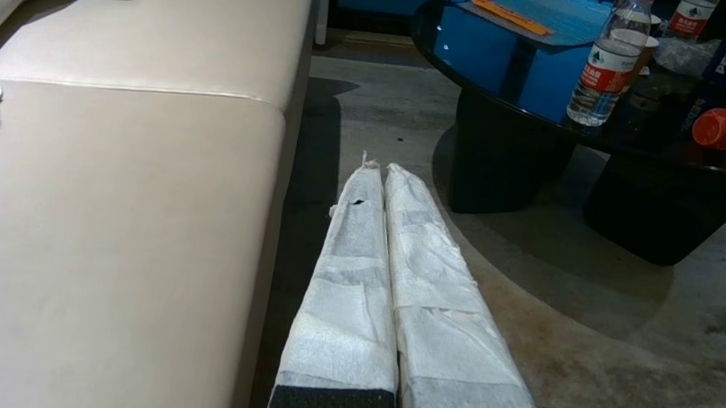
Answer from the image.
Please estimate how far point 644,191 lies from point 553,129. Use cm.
approx. 51.9 centimeters
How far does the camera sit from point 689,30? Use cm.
approx. 106.5 centimeters
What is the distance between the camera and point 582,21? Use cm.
approx. 126.3 centimeters
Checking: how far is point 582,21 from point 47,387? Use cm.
approx. 134.2 centimeters
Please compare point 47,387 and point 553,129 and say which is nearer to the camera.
point 47,387
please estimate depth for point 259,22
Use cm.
approx. 100.1 centimeters
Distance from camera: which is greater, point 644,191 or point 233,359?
point 644,191
